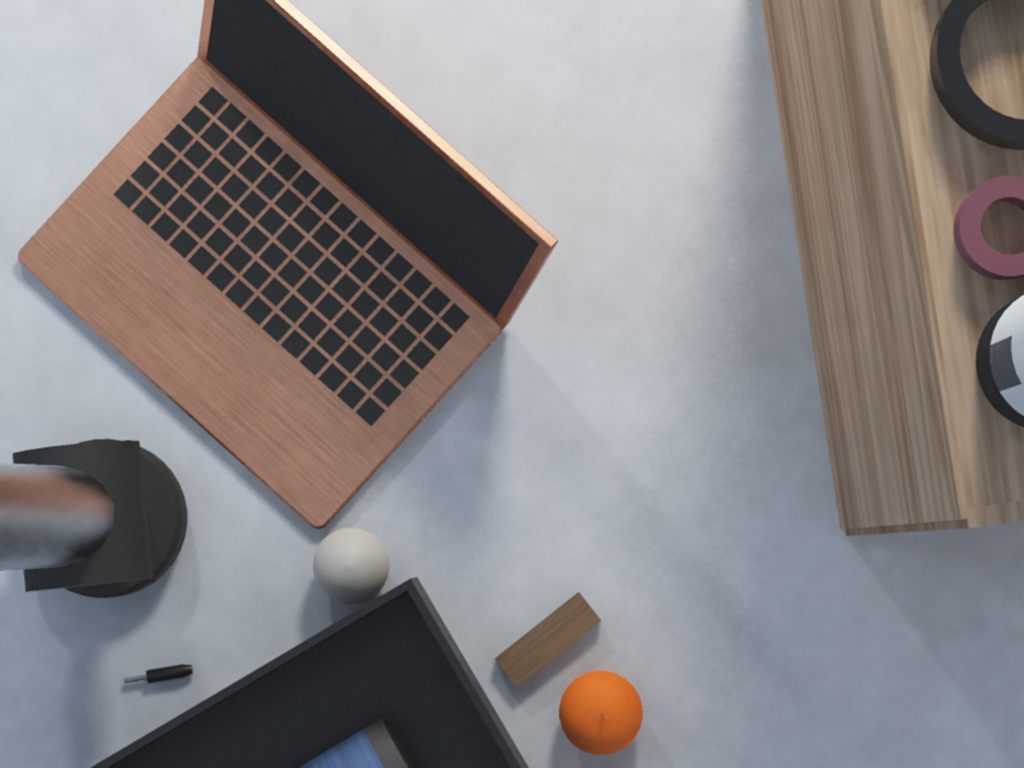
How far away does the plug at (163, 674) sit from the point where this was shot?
Around 179 cm.
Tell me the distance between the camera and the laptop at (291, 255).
Its depth is about 181 cm.
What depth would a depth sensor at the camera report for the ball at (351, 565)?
Estimated at 175 cm.
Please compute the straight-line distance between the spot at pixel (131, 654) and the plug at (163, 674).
My estimate is 3 cm.
